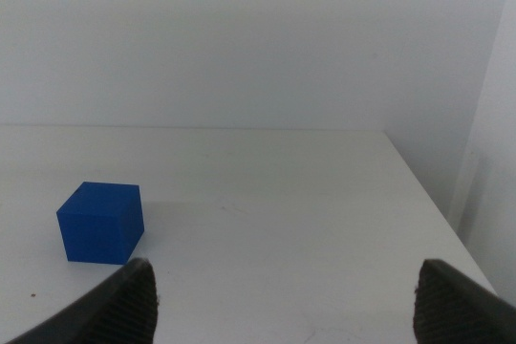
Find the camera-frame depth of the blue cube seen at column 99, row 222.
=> ~351 millimetres
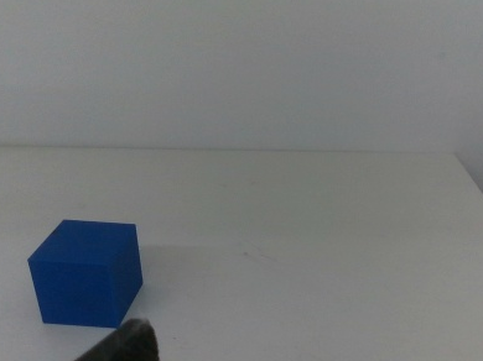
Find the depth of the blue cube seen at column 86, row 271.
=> ~350 millimetres
